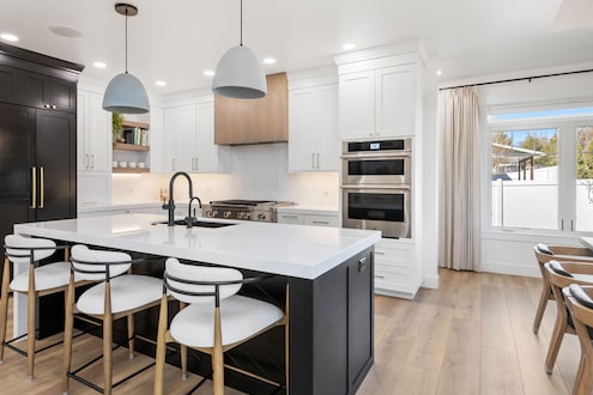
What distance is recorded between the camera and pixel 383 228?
4.05 m

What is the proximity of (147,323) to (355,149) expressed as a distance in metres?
2.74

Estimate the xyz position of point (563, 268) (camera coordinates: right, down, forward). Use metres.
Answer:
(1.72, 0.46, 2.50)

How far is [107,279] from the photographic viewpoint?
1.91 m

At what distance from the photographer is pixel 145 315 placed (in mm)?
2603

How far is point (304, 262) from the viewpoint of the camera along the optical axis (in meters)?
1.61

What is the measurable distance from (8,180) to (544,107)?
254 inches

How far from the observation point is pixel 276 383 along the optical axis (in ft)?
6.88

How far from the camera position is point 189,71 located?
15.5 ft

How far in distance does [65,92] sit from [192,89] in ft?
6.08

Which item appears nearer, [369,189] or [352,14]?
[352,14]

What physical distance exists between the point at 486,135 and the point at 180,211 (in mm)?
4629

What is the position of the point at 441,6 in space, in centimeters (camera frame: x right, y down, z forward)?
(118, -156, 299)

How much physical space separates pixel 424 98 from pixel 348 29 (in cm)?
156

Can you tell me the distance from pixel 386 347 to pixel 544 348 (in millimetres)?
1176

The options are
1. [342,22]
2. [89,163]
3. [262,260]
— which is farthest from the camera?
[89,163]

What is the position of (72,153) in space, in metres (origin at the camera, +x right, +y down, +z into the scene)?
(-2.75, -0.54, 4.35)

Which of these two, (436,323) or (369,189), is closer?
(436,323)

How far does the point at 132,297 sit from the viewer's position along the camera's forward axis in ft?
6.64

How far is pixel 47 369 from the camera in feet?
7.91

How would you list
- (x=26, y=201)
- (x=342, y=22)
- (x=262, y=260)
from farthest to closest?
(x=26, y=201), (x=342, y=22), (x=262, y=260)

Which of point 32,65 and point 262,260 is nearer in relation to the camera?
point 262,260

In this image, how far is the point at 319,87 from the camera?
4635 millimetres
